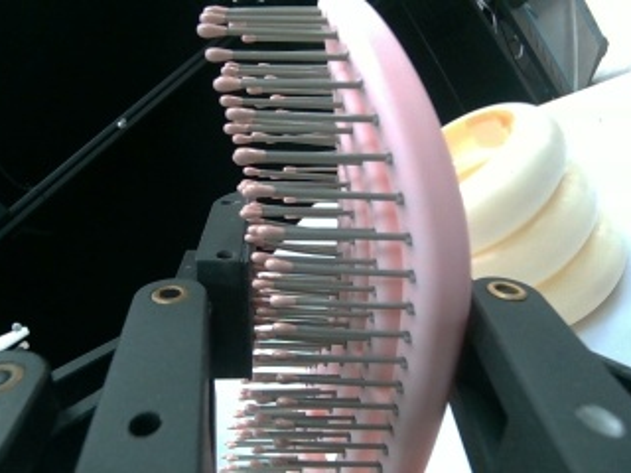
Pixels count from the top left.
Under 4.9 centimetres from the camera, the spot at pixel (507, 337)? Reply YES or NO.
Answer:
NO.
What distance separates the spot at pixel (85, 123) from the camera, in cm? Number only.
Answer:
107
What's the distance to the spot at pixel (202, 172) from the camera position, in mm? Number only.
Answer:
1267
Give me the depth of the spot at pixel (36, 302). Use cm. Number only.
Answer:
108
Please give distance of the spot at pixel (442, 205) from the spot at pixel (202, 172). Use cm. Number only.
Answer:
126
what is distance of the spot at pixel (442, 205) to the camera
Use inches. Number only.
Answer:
3
